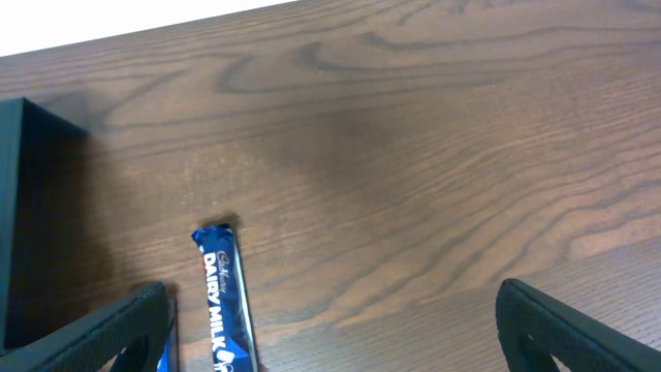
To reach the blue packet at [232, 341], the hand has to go left.
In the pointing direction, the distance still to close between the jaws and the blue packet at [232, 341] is 11.2 centimeters.
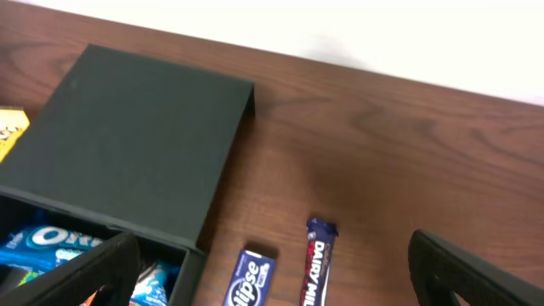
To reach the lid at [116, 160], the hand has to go left.
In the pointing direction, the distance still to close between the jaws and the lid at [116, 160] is 16.0 centimeters.
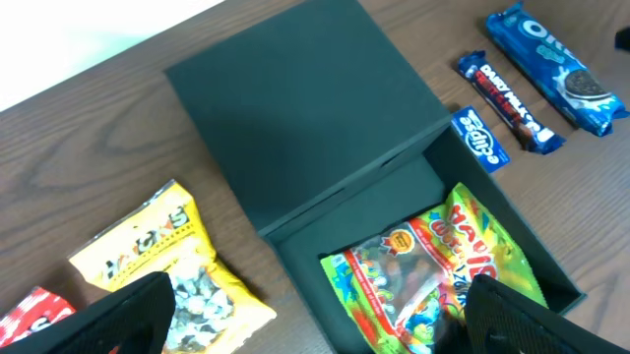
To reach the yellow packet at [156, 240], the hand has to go left.
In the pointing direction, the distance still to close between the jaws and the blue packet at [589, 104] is 28.3 centimeters.
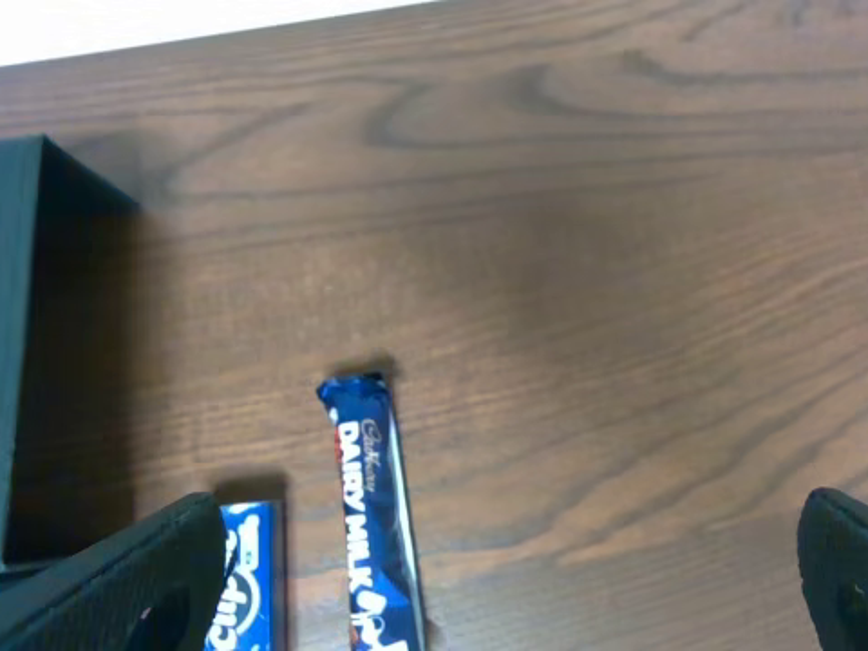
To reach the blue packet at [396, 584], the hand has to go left.
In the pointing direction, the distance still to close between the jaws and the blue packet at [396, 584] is 11.8 centimeters.
